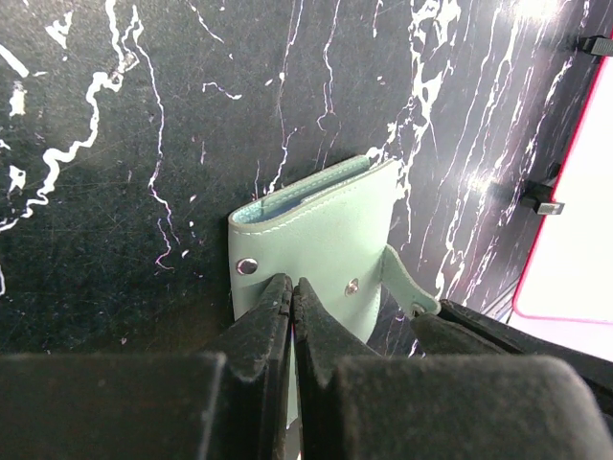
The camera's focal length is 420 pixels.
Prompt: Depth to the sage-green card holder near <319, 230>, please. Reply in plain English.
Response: The camera is separated from the sage-green card holder near <319, 230> by 15.0cm.

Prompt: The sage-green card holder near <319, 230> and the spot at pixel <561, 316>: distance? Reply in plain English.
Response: The vector from the sage-green card holder near <319, 230> to the spot at pixel <561, 316> has a length of 47.2cm.

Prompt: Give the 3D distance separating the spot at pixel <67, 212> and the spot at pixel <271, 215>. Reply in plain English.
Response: The real-world distance between the spot at pixel <67, 212> and the spot at pixel <271, 215> is approximately 6.6cm.

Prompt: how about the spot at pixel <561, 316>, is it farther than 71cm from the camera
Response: No

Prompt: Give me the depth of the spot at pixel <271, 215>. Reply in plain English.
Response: Measured from the camera, the spot at pixel <271, 215> is 14.1cm away.

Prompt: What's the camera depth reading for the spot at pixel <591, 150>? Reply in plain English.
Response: Along the camera's viewing axis, the spot at pixel <591, 150> is 41.2cm out.

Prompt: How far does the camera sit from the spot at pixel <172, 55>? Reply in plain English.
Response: In this image, the depth of the spot at pixel <172, 55> is roughly 9.4cm.

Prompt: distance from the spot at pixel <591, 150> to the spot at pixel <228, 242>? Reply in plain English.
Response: Measured in 3D, the distance from the spot at pixel <591, 150> to the spot at pixel <228, 242> is 42.4cm.

